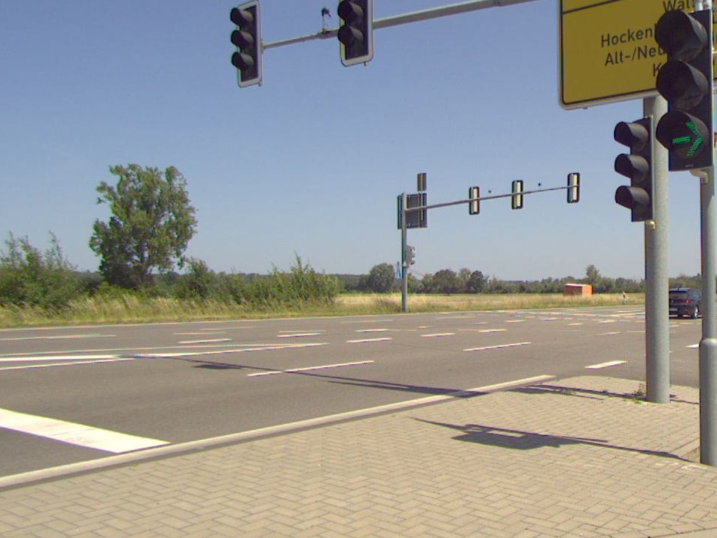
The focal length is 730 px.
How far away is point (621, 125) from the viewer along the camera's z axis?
325 inches

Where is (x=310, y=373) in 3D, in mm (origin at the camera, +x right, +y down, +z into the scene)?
(-691, 1521, 11336)

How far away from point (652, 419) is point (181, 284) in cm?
2813

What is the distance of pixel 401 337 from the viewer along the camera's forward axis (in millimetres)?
17873

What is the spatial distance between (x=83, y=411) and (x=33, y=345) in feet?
27.5

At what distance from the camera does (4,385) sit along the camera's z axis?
9970mm

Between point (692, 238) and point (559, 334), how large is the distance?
14.0 m

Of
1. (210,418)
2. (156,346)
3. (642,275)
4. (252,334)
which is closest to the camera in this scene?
(210,418)

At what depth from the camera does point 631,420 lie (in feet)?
21.8

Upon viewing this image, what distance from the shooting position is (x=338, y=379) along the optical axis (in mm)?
10494

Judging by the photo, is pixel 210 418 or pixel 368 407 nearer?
pixel 210 418

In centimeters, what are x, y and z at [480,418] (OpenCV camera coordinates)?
(114, 133, 670)

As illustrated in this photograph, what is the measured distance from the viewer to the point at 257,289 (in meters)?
33.8

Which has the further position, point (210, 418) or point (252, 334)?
point (252, 334)

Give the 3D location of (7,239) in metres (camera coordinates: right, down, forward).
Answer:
(-12.10, -0.96, 28.10)

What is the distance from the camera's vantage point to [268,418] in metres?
7.76

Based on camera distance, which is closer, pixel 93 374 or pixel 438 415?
pixel 438 415

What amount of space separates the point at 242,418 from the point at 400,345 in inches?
337

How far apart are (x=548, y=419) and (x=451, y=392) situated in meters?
2.68

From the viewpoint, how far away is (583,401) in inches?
306

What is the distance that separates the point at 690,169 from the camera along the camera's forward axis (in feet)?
17.5

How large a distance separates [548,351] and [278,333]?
24.2ft

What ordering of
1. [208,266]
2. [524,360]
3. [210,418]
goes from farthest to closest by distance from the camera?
[208,266] > [524,360] > [210,418]
